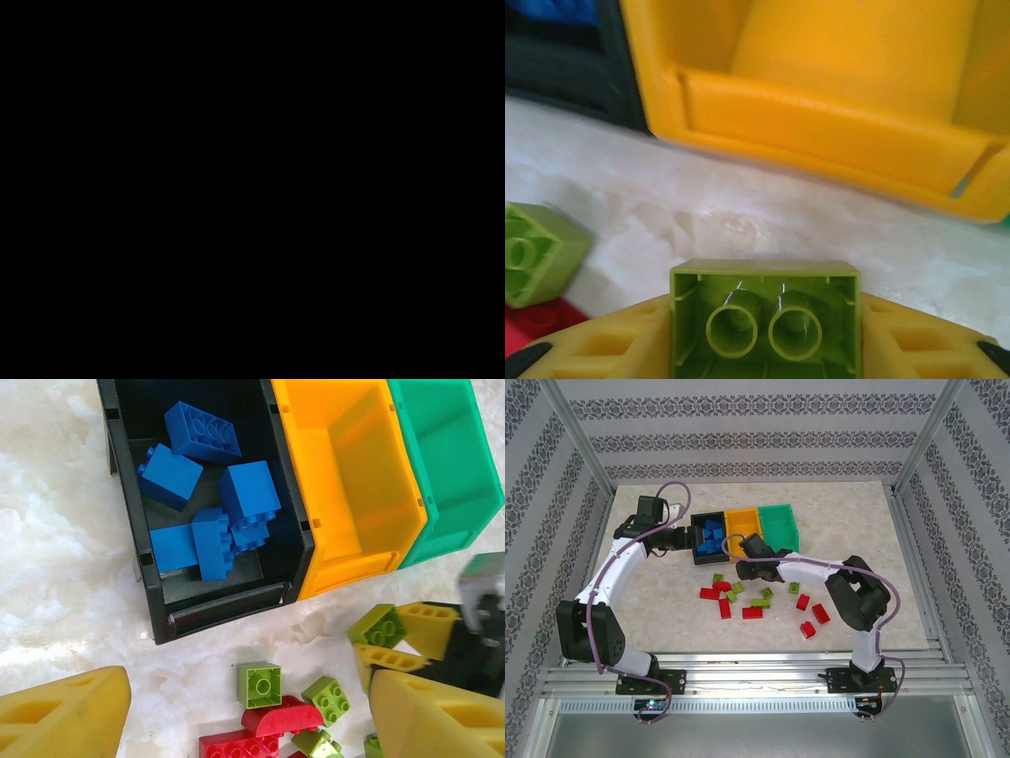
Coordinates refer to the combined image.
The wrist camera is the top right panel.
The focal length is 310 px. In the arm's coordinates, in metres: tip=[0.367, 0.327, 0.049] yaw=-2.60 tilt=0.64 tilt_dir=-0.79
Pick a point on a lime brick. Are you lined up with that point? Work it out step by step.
Lime brick: pixel (764, 312)
Spot straight below the gripper: (759, 310)
Gap right in the picture ≈ 0.002 m
Gap up in the picture ≈ 0.002 m
Picture right, in the arm's axes = (cos(yaw), sin(yaw)) = (cos(-2.60), sin(-2.60)) = (-0.857, -0.516)
Picture up, in the arm's axes = (-sin(yaw), cos(yaw)) = (0.516, -0.857)
Move = gap right · picture right + gap up · picture up = 0.002 · (-0.857, -0.516) + 0.002 · (0.516, -0.857) = (-0.001, -0.003) m
Goal = tip + move = (0.367, 0.327) + (-0.001, -0.003) = (0.366, 0.324) m
Distance to move = √((-0.001)² + (-0.003)²) = 0.003 m
Lined up (within 0.02 m)? 0.003 < 0.02, so yes
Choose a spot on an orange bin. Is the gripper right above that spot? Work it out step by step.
Orange bin: pixel (821, 142)
Spot straight below the gripper: (759, 310)
Gap right in the picture ≈ 0.019 m
Gap up in the picture ≈ 0.051 m
Picture right, in the arm's axes = (cos(yaw), sin(yaw)) = (cos(-2.60), sin(-2.60)) = (-0.857, -0.516)
Picture up, in the arm's axes = (-sin(yaw), cos(yaw)) = (0.516, -0.857)
Move = gap right · picture right + gap up · picture up = 0.019 · (-0.857, -0.516) + 0.051 · (0.516, -0.857) = (0.010, -0.054) m
Goal = tip + move = (0.367, 0.327) + (0.010, -0.054) = (0.377, 0.273) m
Distance to move = √(0.010² + (-0.054)²) = 0.055 m
Lined up (within 0.02 m)? 0.055 ≥ 0.02, so no
